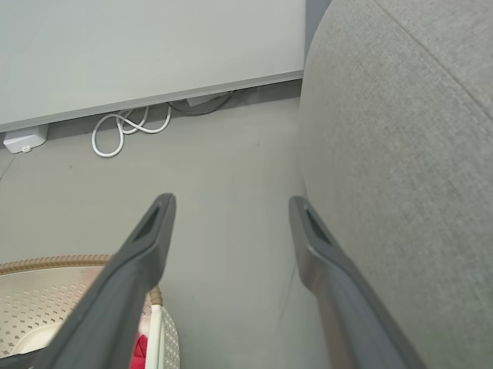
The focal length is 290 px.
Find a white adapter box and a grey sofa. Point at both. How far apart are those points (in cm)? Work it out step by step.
White adapter box: pixel (24, 140), depth: about 69.2 cm
Grey sofa: pixel (477, 156), depth: about 11.1 cm
Offset in the image plane: about 62.1 cm
Depth offset = 69.2 - 11.1 = 58.1 cm
Straight-line distance = sqrt(offset in the image plane^2 + depth offset^2) = sqrt(62.1^2 + 58.1^2) = 85.0 cm
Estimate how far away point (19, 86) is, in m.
0.58
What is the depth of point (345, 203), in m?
0.21
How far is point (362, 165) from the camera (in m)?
0.18
